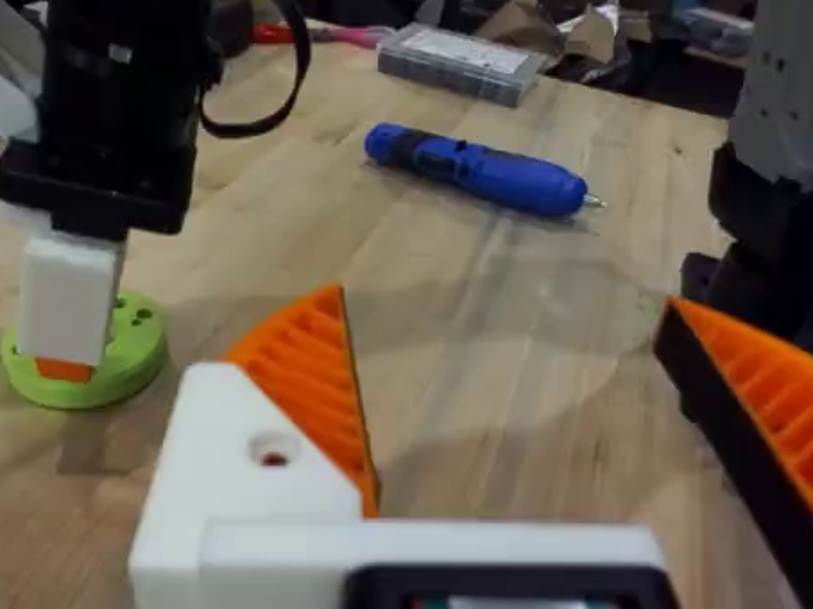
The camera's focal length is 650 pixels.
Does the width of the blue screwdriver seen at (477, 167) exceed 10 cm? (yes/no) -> no
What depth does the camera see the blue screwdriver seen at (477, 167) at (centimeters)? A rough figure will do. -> 57 cm
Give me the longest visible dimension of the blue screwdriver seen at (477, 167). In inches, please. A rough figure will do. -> 8 in
